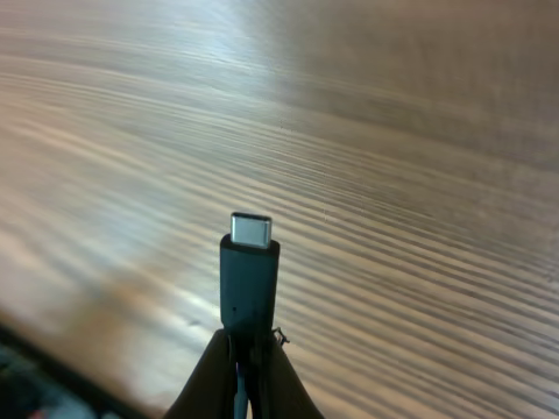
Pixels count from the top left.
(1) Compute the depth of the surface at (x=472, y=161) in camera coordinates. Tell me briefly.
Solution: Around 0.188 m.
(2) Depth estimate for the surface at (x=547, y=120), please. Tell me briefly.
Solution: Maybe 0.175 m.
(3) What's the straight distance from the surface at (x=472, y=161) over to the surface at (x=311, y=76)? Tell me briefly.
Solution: Roughly 0.090 m.
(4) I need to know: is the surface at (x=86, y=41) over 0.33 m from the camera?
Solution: no
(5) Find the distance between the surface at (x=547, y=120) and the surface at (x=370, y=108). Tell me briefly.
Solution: Estimated: 0.075 m.
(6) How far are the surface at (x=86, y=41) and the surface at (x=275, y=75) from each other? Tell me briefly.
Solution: About 0.143 m, straight-line.
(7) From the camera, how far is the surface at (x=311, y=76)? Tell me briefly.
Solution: Somewhere near 0.204 m.
